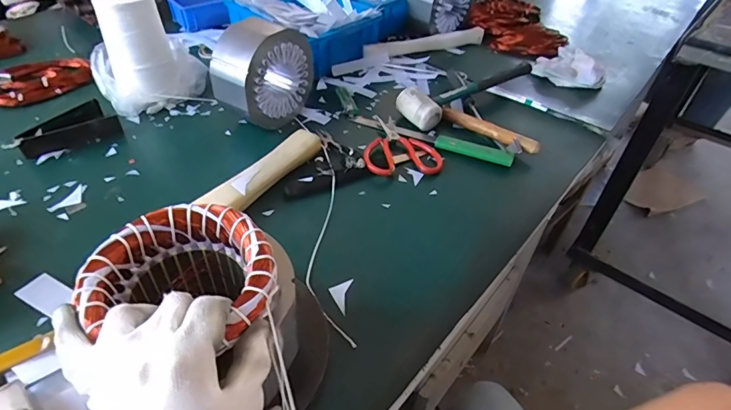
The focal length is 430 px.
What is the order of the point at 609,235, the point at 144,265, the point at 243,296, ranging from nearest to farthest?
the point at 243,296 < the point at 144,265 < the point at 609,235

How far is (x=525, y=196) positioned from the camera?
60.4 cm

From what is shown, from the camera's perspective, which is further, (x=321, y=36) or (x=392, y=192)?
(x=321, y=36)

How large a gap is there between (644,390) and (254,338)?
1236 mm

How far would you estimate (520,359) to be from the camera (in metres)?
1.166

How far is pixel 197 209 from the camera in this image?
33.1 cm

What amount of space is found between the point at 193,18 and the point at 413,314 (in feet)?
2.576

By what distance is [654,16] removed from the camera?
112.0 cm

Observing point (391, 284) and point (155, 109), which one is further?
point (155, 109)

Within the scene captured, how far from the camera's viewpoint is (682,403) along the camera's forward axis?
300 mm

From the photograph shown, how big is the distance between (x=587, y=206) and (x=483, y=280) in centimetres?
129.7

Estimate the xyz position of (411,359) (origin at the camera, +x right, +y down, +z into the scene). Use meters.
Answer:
(0.045, 0.152, 0.420)

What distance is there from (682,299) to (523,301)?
0.582m

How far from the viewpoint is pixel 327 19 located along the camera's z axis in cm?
74.1

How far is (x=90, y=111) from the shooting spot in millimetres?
669

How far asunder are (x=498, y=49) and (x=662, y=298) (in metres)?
0.786

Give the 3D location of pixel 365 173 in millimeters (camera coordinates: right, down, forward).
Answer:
(0, -44, 595)

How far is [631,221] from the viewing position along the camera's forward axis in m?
1.614

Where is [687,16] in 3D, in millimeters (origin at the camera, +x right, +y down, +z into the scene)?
(857, -502, 1137)

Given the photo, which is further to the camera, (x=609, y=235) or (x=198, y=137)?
(x=609, y=235)

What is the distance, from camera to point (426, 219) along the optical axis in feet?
1.840

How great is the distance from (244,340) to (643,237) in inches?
68.99

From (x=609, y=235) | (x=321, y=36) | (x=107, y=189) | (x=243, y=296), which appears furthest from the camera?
(x=609, y=235)
